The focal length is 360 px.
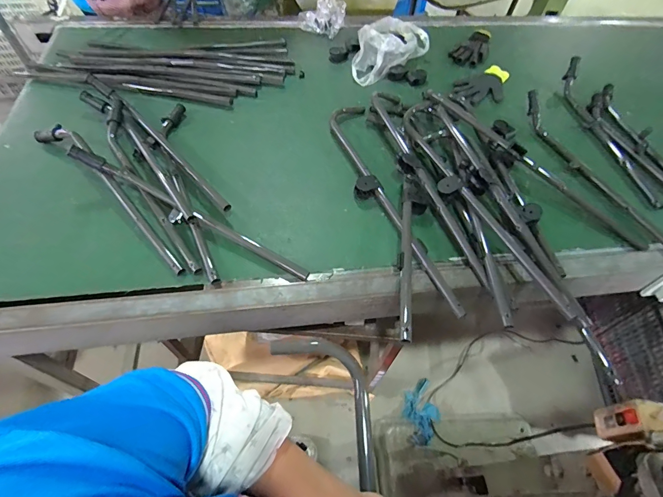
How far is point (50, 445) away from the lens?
0.180m

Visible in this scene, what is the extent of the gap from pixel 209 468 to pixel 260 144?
75.7 cm

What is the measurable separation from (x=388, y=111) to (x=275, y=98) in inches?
12.67

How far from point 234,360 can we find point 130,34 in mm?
1191

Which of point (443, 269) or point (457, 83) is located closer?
point (443, 269)

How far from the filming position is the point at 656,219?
0.838 meters

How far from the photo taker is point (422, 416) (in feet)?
4.195

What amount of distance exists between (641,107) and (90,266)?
1544 millimetres

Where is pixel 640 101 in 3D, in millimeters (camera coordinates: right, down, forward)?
(948, -450, 1104)

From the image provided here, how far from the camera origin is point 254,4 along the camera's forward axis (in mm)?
1454

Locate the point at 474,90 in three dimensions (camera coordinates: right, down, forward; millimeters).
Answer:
(432, -477, 1086)

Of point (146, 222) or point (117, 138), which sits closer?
point (146, 222)

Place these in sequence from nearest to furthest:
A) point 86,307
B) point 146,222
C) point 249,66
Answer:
point 86,307
point 146,222
point 249,66

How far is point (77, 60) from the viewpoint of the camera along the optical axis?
101.9 centimetres

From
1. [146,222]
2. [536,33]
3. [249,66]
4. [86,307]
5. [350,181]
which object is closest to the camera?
[86,307]

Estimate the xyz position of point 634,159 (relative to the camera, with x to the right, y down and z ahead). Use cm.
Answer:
(78.8, -23.3, 93.8)

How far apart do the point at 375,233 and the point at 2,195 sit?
2.578 feet

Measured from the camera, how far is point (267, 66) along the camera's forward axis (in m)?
1.093

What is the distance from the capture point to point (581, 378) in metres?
1.483

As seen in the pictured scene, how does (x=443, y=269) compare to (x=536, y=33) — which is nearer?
(x=443, y=269)

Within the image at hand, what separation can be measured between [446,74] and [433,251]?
0.708m

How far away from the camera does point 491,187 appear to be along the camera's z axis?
774 millimetres

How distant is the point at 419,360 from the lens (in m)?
1.500
